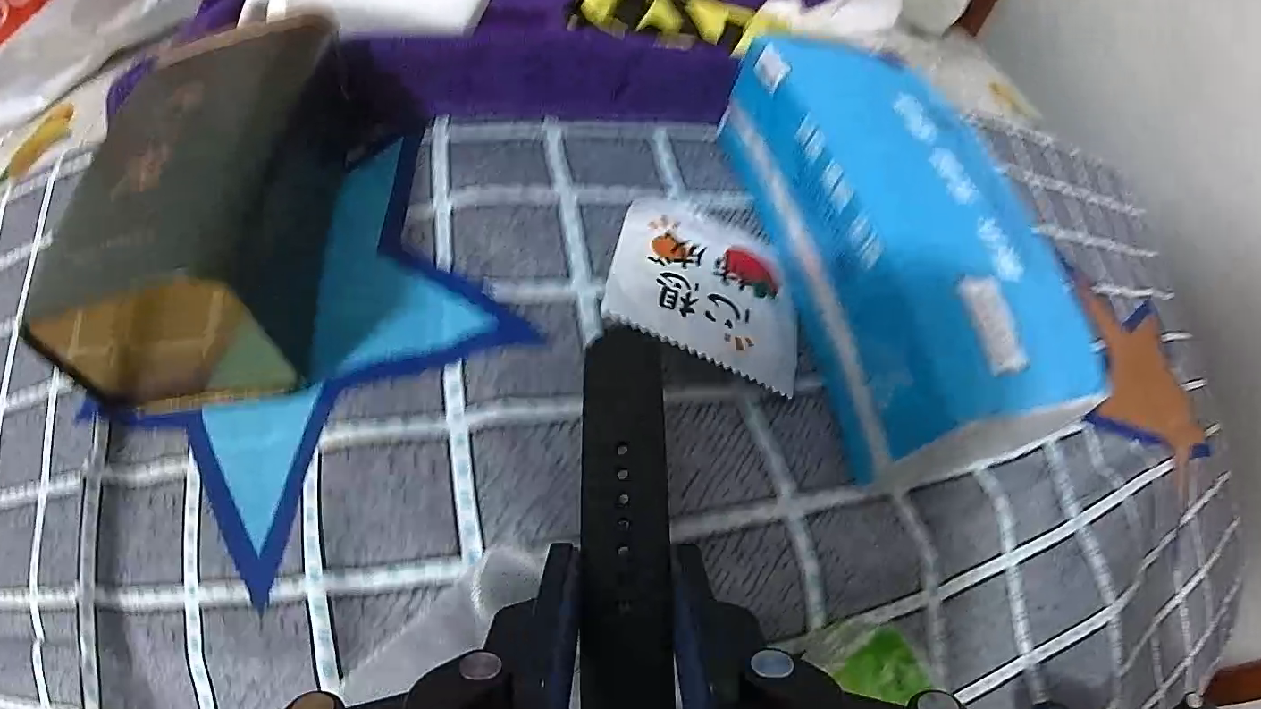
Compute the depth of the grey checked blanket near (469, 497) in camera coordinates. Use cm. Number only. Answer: 13.6
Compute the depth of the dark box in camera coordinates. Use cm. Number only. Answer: 8.9
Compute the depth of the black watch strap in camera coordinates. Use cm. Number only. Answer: 13.2
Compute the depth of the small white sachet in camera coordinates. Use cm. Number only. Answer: 16.6
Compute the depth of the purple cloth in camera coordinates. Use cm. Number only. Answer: 16.1
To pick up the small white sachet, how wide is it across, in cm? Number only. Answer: 6.4
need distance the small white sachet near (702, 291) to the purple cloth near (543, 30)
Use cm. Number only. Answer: 11.5
